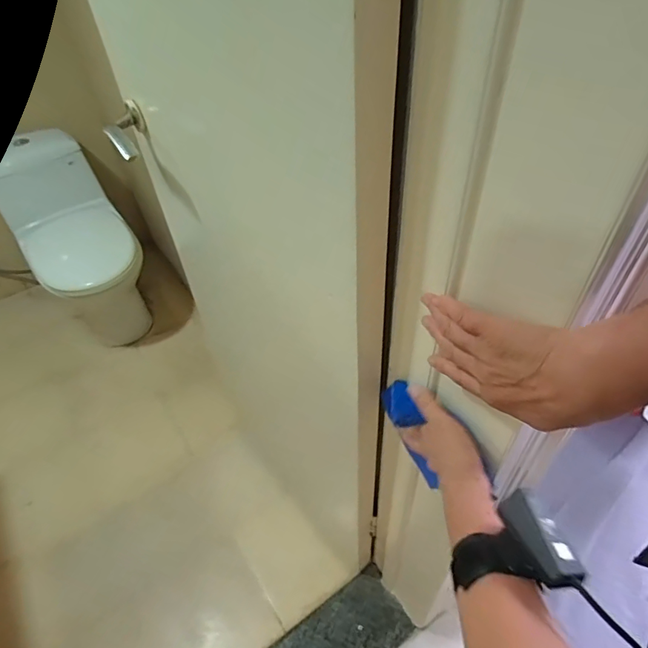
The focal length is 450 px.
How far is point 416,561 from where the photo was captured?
0.94 meters

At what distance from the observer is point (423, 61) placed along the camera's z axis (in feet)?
1.07

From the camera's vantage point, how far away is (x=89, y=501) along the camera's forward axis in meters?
1.47

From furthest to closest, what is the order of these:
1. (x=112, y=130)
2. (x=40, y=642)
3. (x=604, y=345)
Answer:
(x=40, y=642) > (x=112, y=130) > (x=604, y=345)

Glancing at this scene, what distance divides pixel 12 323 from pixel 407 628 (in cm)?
188.7

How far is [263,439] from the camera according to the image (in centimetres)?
149.4

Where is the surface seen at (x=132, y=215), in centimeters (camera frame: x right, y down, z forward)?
(-93.4, -53.0, 220.7)

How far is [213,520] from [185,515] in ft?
0.32

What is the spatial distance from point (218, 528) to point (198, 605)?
0.693 ft

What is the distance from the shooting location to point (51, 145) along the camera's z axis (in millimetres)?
1685

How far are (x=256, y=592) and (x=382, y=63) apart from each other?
4.345ft

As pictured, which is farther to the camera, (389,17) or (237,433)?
(237,433)

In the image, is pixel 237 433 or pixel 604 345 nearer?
pixel 604 345

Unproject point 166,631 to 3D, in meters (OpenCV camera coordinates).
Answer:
(-0.425, 0.828, 1.220)

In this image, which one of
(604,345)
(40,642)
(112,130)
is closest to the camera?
(604,345)

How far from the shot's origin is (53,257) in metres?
1.85

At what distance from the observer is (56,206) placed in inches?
69.15

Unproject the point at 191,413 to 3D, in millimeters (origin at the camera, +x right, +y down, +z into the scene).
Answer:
(-476, 323, 1629)

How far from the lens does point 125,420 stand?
5.383ft

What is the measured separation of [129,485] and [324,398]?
29.89 inches

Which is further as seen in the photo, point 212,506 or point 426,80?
point 212,506

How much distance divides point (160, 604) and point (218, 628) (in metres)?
0.20

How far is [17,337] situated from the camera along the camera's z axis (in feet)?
6.09
